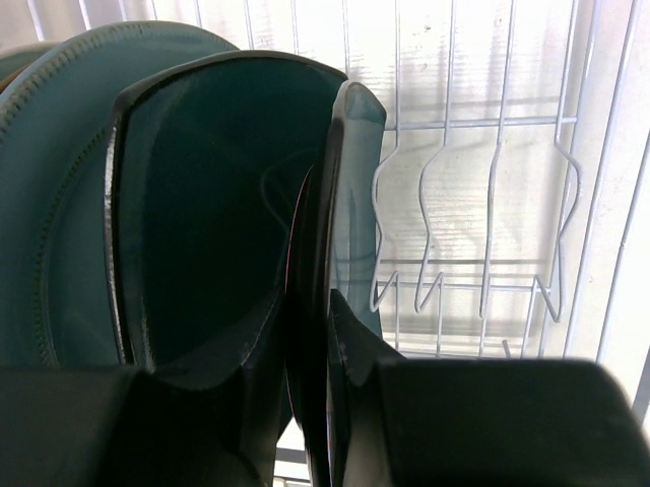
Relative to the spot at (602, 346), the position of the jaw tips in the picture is higher.
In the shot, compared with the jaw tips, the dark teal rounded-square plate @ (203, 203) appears higher.
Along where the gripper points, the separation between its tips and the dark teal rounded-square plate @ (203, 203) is 0.9 inches.
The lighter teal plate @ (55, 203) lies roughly 3.5 inches from the fingertips.
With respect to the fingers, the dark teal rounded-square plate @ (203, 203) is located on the left.
